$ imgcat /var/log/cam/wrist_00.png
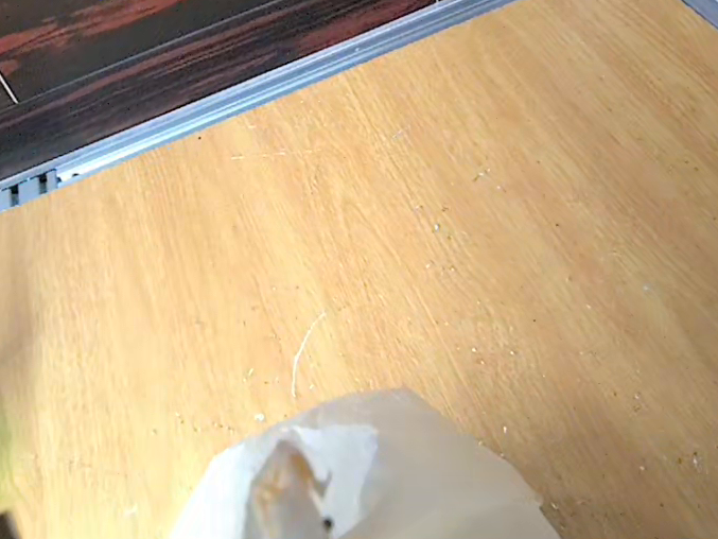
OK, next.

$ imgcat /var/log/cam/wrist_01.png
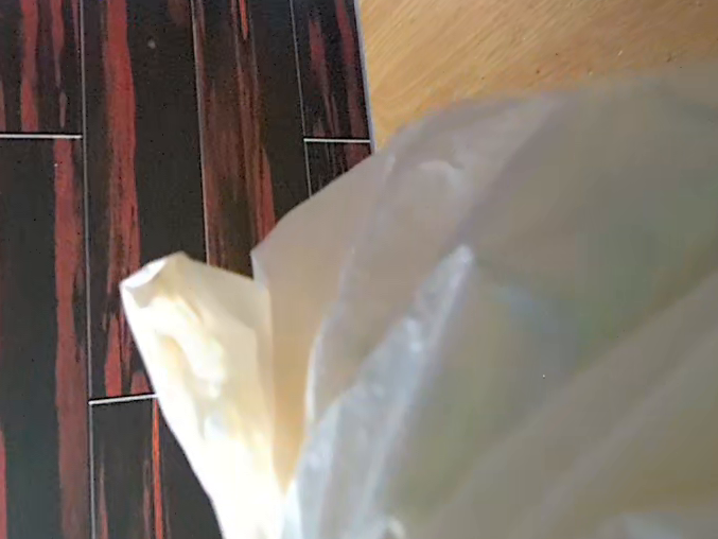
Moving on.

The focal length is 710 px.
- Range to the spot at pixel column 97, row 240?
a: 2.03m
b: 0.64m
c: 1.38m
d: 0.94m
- b
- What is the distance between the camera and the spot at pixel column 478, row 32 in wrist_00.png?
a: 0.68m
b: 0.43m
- a
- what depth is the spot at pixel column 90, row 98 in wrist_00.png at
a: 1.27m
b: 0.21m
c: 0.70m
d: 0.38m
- c
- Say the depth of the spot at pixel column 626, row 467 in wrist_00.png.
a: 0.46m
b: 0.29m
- a
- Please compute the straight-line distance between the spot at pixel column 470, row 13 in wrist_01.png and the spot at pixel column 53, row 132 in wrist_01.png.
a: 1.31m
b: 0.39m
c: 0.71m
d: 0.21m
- b
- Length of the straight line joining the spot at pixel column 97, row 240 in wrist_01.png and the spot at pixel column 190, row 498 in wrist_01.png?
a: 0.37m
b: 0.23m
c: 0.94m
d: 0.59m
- b
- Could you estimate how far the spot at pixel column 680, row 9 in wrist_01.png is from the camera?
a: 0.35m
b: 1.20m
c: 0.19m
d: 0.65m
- a
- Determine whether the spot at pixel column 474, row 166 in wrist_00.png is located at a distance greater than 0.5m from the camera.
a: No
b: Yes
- b
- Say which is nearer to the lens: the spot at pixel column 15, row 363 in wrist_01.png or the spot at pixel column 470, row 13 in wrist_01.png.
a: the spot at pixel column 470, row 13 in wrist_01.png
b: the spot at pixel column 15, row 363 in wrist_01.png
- a
